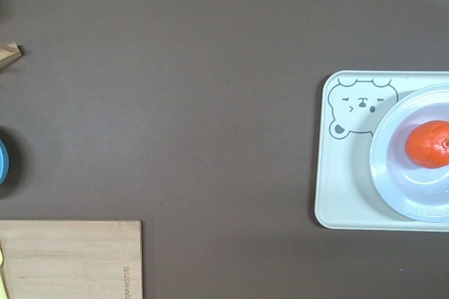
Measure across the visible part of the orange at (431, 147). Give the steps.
Physical size: about 7.5 cm
Opposite edges: (431, 121), (431, 168)
Apparent size = 168 - 121 = 47 px
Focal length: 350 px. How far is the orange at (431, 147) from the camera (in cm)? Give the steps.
Depth = focal length * physical size / apparent size = 350 * 7.5 / 47 = 55.9 cm
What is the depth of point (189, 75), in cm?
59.1
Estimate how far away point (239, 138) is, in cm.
59.9
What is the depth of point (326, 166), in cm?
59.3
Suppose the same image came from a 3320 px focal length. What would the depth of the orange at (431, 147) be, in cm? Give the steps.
Depth = focal length * physical size / apparent size = 3320 * 7.5 / 47 = 529.8 cm
